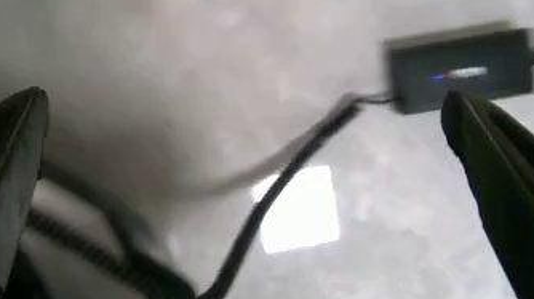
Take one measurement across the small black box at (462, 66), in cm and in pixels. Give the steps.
Real span ~ 20.0 cm
Edges: (391, 78), (531, 56)
Span in pixels = sqrt((531 - 391)**2 + (78 - 56)**2) = 142 px
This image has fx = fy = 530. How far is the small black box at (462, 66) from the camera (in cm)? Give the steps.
Distance = focal length * real span / span in pixels = 530 * 20.0 / 142 = 74.6 cm
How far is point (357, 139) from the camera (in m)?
0.78
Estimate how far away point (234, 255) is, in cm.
77.5
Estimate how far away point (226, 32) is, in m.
0.76
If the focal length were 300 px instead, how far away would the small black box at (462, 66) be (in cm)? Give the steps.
Distance = focal length * real span / span in pixels = 300 * 20.0 / 142 = 42.3 cm
